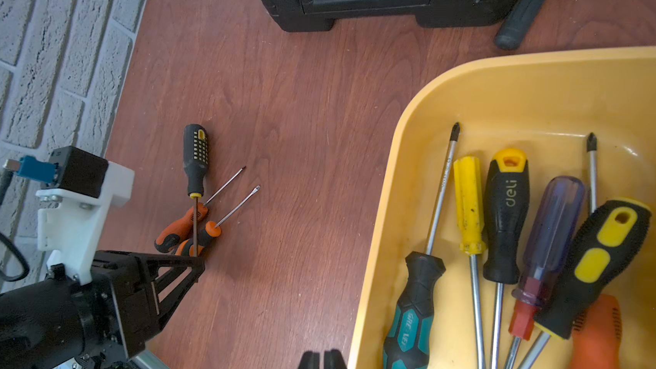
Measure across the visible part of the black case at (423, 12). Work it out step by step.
True size: about 23.4 cm
Opposite edges: (268, 12), (509, 12)
Apparent size = 509 - 268 = 241 px
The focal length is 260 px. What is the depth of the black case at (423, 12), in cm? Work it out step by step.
Distance from the camera = focal length * true size / apparent size = 260 * 23.4 / 241 = 25.2 cm
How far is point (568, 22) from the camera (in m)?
0.195
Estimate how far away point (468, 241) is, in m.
0.191
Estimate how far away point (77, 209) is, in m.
0.191
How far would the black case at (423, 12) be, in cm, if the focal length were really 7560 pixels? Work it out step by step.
Distance from the camera = focal length * true size / apparent size = 7560 * 23.4 / 241 = 734.0 cm
